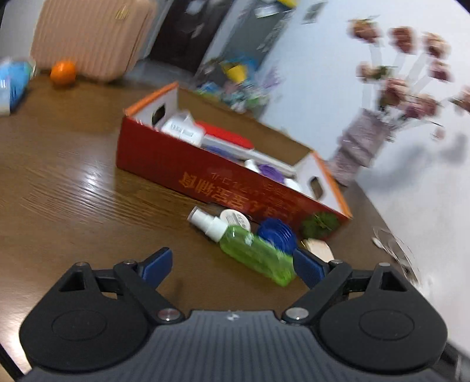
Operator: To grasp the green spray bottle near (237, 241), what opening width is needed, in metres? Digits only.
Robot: 0.033
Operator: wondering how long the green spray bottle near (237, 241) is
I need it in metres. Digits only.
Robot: 0.132
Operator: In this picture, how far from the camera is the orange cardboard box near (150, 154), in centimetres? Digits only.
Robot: 23.7
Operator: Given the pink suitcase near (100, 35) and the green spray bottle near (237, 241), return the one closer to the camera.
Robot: green spray bottle
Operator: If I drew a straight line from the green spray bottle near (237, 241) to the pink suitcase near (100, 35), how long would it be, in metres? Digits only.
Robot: 0.514
